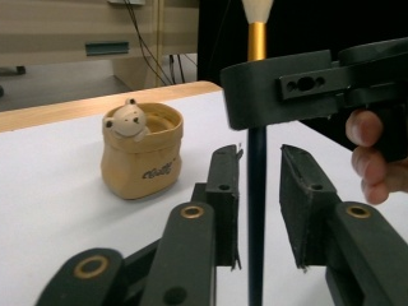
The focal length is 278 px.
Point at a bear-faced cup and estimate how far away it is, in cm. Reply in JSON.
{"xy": [140, 151], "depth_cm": 25.4}
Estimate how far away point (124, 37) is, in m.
1.396
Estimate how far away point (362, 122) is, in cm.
15.2
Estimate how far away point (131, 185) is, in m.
0.270
